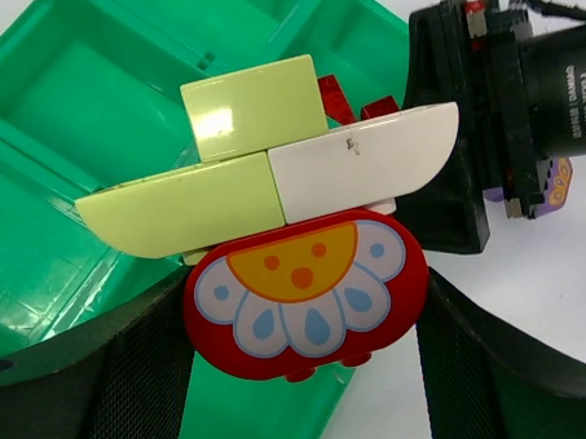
[INFO] nearest to cam (the green tray at pixel x=47, y=93|the surface at x=171, y=200): The surface at x=171, y=200
[INFO] the surface at x=91, y=360 depth estimate: 8cm
[INFO] depth to the surface at x=27, y=295: 37cm
[INFO] the surface at x=144, y=408 to the green tray at pixel x=47, y=93 dist: 37cm
[INFO] depth to the surface at x=149, y=159: 41cm
[INFO] foreground pick, the surface at x=520, y=146 vs the surface at x=243, y=340: The surface at x=243, y=340
